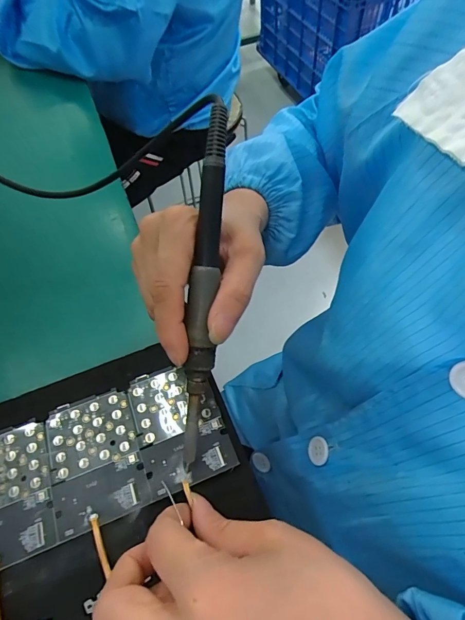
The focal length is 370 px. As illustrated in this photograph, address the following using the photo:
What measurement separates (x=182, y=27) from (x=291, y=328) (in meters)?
0.571

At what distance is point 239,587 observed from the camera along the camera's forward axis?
143mm

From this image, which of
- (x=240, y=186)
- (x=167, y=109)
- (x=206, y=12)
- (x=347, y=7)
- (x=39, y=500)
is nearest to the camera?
(x=39, y=500)

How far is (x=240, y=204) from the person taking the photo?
27.3 centimetres

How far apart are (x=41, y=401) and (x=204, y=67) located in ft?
2.190

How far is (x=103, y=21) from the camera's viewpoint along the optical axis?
1.536 feet

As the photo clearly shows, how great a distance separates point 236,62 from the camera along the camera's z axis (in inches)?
28.79

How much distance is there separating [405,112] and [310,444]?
0.734 feet

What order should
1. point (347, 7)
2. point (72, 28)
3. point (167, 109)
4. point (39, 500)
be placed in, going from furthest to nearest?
1. point (347, 7)
2. point (167, 109)
3. point (72, 28)
4. point (39, 500)

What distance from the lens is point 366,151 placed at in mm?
228

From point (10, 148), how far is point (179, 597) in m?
0.572

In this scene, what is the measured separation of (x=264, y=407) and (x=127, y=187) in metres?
0.603

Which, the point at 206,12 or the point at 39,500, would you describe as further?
the point at 206,12

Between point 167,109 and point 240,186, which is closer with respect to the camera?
point 240,186

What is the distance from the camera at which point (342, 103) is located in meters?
0.263

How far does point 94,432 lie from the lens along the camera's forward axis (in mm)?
241

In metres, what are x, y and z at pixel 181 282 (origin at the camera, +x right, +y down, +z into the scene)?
(-0.027, -0.015, 0.197)

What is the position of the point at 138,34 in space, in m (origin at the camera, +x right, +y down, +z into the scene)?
(-0.128, -0.375, 0.502)

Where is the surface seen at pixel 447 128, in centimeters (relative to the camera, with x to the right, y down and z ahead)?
(9.5, -8.0, 16.3)

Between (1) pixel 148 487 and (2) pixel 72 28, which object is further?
(2) pixel 72 28

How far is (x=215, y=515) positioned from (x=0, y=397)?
0.433 meters

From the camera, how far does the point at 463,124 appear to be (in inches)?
6.29

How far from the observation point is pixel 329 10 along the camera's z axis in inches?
47.16
